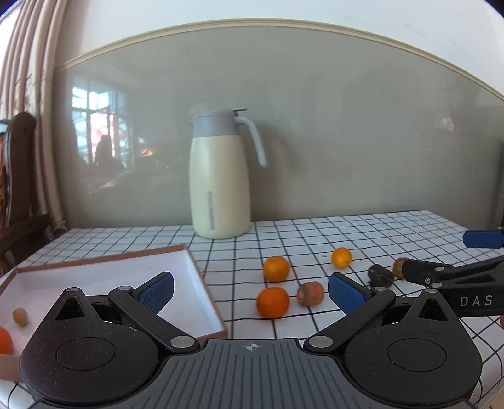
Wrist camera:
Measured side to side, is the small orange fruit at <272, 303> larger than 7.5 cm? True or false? False.
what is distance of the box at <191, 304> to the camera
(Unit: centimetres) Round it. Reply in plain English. The distance between the lens and the box at <191, 304> is 28 cm.
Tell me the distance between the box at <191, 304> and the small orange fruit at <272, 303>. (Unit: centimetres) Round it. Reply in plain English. In the real scene, the box at <191, 304> and the small orange fruit at <272, 303> are separated by 11 cm, point to point.
